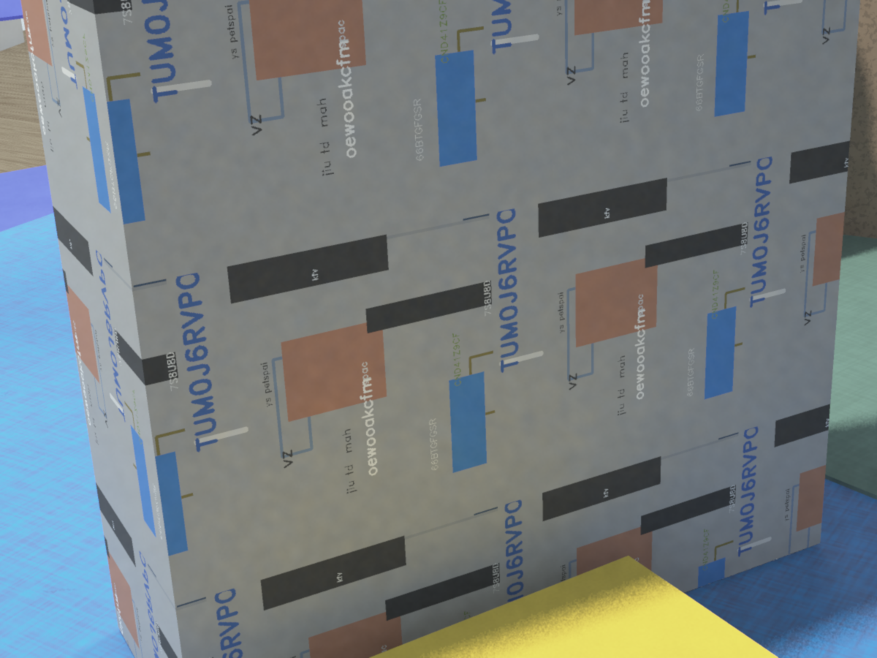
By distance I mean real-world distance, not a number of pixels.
**Question:** Can you measure the spot at 432,58 to the spot at 499,526? Tell me briefly.
**Answer:** Best guess: 4.2 inches.

**Question:** Which is nearer in depth, the spot at 432,58 or the spot at 598,363? Answer in a sentence.
**Answer:** The spot at 432,58 is closer to the camera.

**Question:** Distance from the spot at 731,576 to the spot at 336,259? Tell me briefly.
**Answer:** About 5.8 inches apart.

**Question:** The spot at 598,363 and the spot at 428,159: distance? Answer in a sentence.
**Answer:** It's about 2.6 inches.

**Question:** What is the distance between the camera and the spot at 499,526? Tell me briefly.
**Answer:** Close to 11.7 inches.

